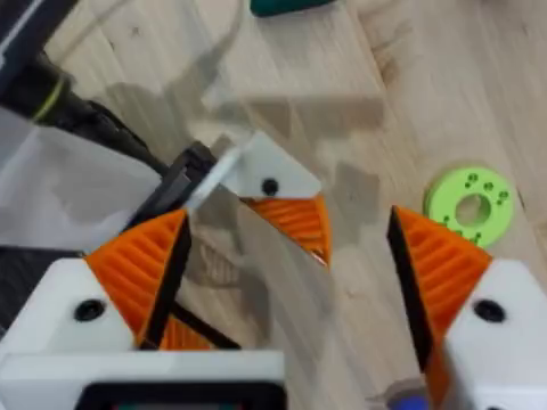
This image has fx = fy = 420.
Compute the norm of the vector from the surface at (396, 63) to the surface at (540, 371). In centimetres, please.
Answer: approx. 36.5 centimetres
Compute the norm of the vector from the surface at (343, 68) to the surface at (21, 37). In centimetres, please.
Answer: approx. 34.0 centimetres
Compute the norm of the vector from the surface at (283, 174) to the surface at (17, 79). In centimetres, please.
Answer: approx. 15.4 centimetres
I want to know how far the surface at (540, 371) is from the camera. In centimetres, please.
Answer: approx. 9.6 centimetres
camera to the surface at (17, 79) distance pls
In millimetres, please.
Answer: approx. 121 millimetres
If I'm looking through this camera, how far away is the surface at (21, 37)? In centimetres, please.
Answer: approx. 11.1 centimetres
